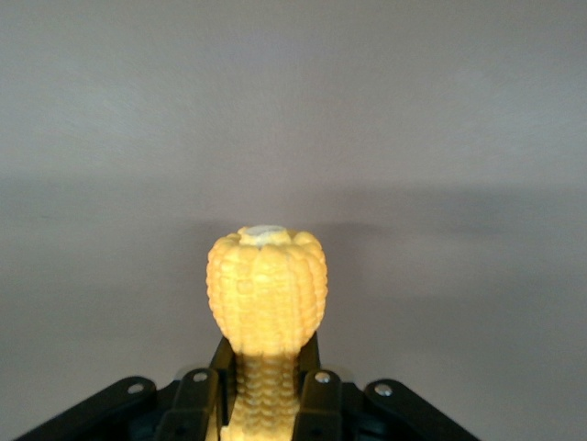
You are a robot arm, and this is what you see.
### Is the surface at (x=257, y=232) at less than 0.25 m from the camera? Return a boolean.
true

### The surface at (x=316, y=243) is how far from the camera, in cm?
14.4 cm, roughly.

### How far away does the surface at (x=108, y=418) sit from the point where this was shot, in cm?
Looks like 9.7 cm.

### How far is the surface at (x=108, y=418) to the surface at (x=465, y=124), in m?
Close to 0.221 m.

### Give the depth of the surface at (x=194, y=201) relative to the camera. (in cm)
Roughly 22.2 cm.

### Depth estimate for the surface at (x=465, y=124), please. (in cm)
Roughly 21.1 cm.

